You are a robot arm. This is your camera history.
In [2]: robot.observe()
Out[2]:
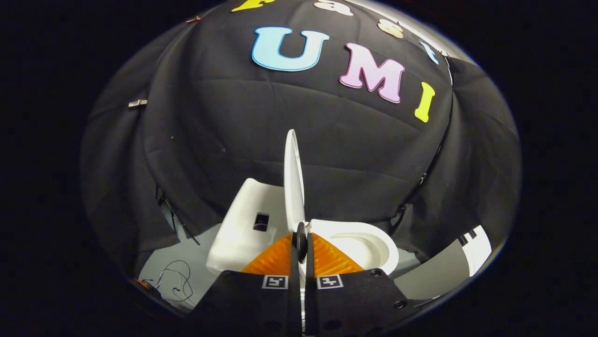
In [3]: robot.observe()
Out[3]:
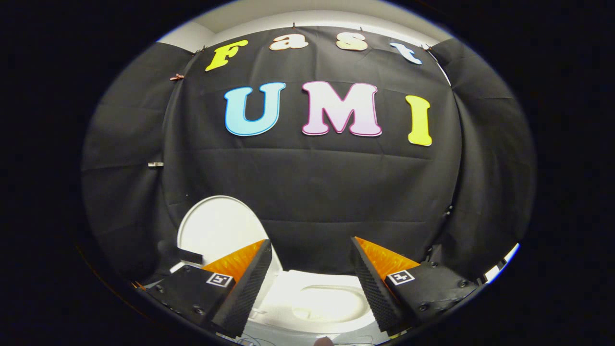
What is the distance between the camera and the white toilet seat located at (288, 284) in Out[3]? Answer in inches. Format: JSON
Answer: {"estimate_in": 18.0}
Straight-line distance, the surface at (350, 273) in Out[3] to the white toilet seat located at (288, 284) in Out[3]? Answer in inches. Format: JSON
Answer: {"estimate_in": 20.2}
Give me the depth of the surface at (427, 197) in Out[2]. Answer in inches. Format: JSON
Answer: {"estimate_in": 35.3}
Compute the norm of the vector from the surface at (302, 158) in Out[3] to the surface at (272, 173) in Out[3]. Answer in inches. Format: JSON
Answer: {"estimate_in": 6.3}
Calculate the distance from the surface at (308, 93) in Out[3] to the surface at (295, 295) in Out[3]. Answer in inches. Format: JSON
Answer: {"estimate_in": 37.9}
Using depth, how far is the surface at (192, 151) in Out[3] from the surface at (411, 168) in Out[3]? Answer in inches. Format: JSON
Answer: {"estimate_in": 46.7}
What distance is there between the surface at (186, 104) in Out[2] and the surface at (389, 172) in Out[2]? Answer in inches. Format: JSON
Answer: {"estimate_in": 46.6}
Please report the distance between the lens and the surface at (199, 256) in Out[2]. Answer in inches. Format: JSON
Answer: {"estimate_in": 27.4}
